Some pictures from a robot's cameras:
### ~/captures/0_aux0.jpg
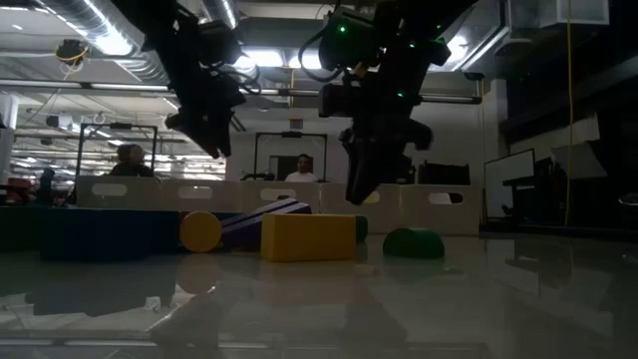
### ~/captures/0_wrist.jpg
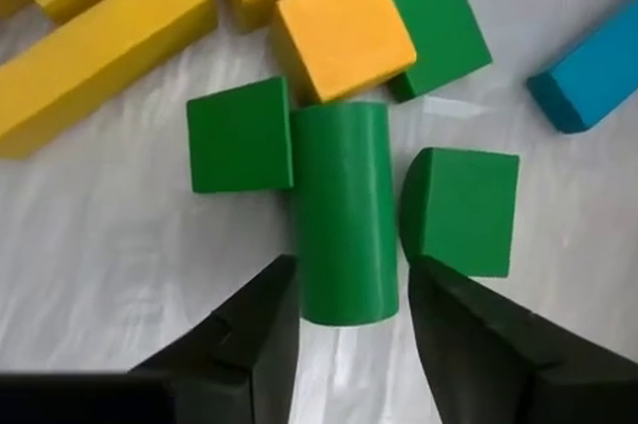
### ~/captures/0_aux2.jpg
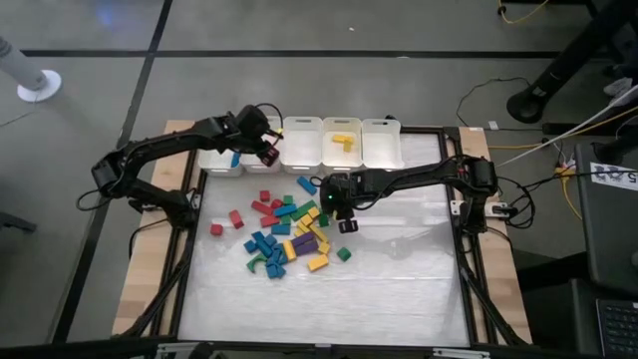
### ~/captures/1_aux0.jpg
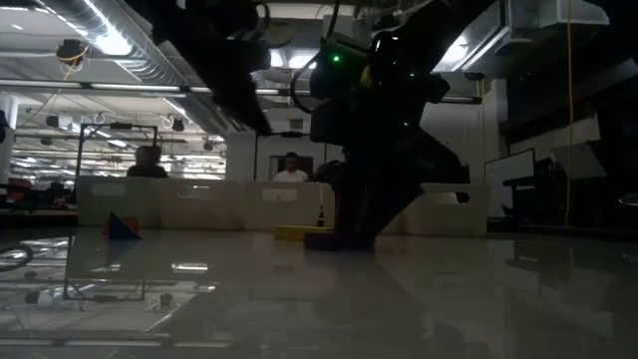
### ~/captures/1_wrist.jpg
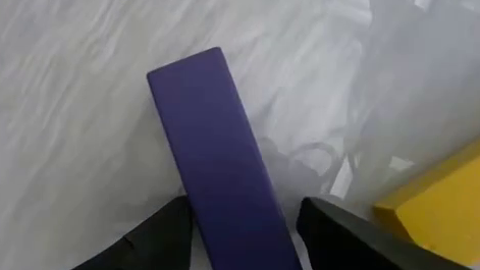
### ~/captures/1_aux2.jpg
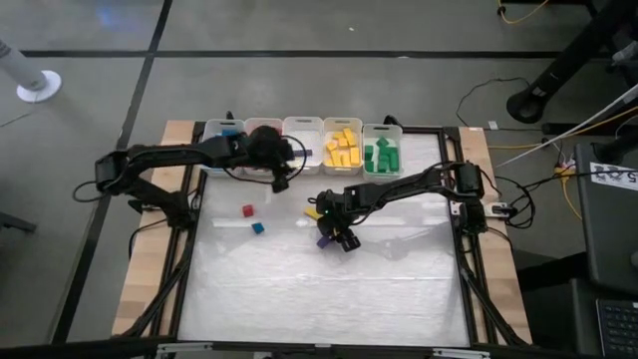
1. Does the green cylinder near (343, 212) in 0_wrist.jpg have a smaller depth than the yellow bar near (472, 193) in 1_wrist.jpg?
No
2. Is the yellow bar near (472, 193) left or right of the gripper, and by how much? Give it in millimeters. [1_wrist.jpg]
Right: 58 millimetres
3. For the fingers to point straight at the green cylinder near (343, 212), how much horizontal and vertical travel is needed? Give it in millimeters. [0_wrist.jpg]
Left: 1 millimetre; up: 8 millimetres
